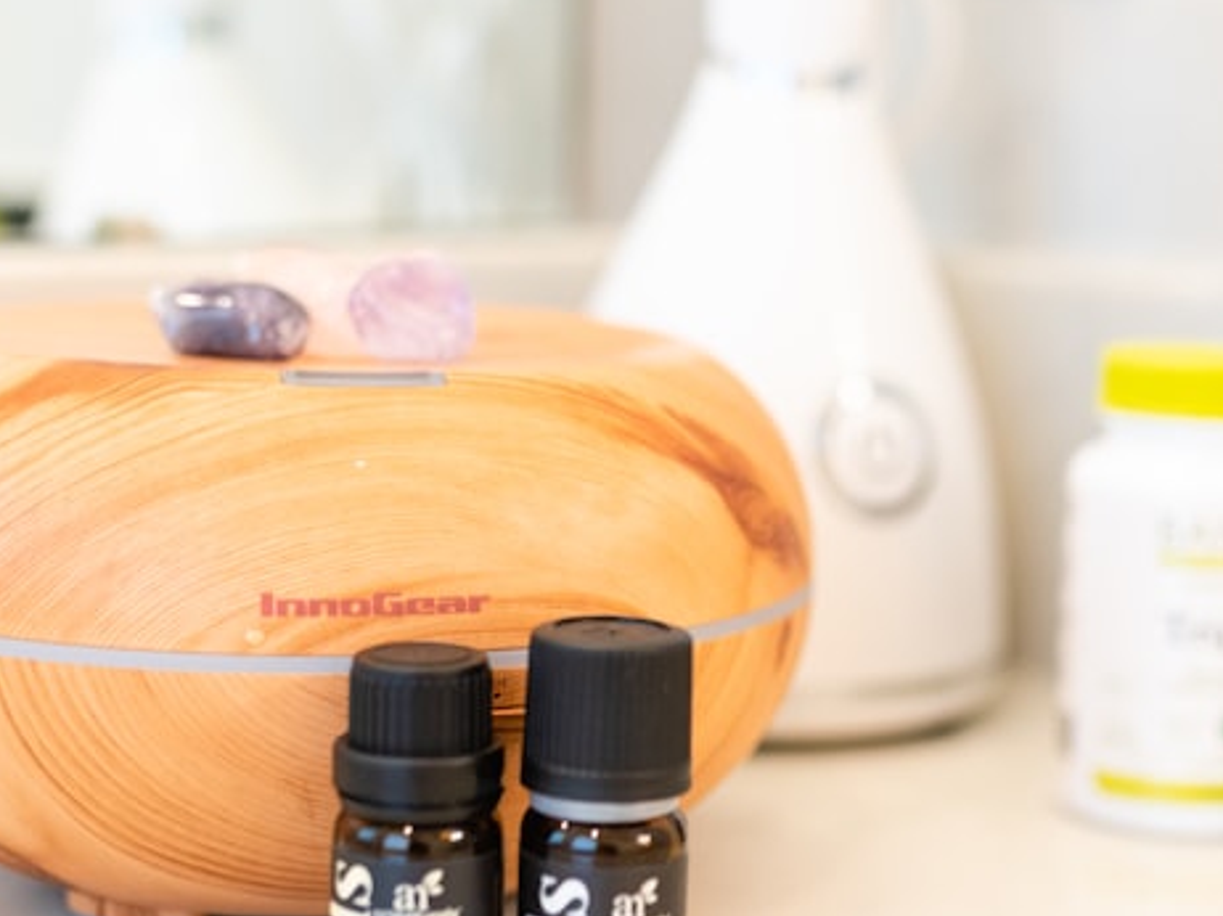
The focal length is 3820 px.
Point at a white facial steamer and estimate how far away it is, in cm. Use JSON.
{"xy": [814, 144], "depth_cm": 84.5}
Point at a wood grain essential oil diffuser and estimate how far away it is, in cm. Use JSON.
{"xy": [242, 570], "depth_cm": 65.3}
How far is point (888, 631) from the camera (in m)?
0.84
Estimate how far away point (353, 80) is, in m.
0.99
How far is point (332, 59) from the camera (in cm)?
98.5
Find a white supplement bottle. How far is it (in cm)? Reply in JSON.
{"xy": [1181, 591], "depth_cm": 76.9}
